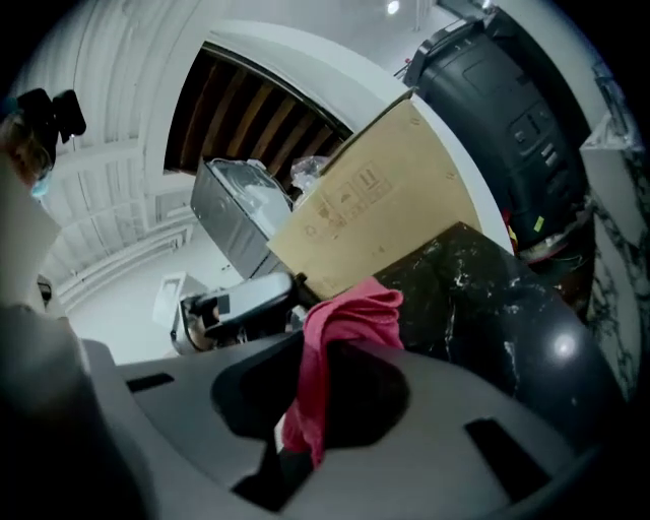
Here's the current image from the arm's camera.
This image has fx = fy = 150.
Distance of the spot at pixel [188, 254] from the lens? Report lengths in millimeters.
2081 millimeters
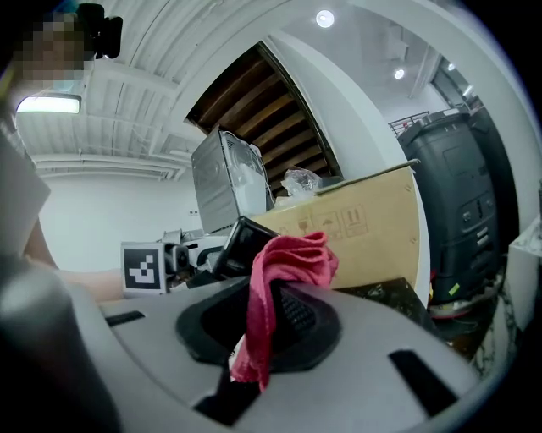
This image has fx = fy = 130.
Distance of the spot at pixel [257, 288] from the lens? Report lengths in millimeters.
96 millimeters
